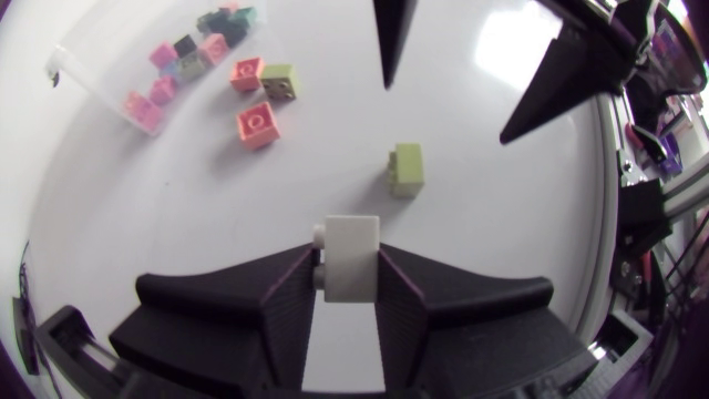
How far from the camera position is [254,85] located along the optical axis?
24.3cm

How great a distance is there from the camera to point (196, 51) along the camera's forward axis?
9.07 inches

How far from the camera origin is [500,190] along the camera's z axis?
0.191 m

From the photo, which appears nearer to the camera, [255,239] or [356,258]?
[356,258]

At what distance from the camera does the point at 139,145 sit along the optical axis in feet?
0.786

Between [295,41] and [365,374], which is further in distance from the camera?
[295,41]

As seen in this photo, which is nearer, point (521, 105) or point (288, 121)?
point (521, 105)

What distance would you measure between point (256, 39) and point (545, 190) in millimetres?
389

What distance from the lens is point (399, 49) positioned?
4.59 inches

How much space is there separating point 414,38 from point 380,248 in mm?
282

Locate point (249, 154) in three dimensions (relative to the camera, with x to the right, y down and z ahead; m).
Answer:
(-0.087, -0.024, 0.219)

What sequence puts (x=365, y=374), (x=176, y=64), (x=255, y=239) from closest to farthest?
(x=365, y=374) → (x=255, y=239) → (x=176, y=64)

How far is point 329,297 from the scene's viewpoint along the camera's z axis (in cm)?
8.4

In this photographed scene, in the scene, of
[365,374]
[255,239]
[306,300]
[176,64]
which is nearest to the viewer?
[306,300]

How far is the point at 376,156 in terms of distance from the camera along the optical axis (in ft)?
0.688

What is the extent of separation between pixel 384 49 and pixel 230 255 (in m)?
0.185

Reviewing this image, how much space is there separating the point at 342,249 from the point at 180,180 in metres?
0.211

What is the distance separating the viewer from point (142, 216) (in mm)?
203

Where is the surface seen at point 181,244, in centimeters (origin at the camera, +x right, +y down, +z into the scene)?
(-14.9, 5.8, 19.0)

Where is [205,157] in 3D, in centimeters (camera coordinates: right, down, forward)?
(-13.7, -2.3, 22.2)

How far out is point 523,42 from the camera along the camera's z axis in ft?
0.891

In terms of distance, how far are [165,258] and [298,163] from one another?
0.522 feet

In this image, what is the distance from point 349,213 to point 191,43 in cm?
25.5
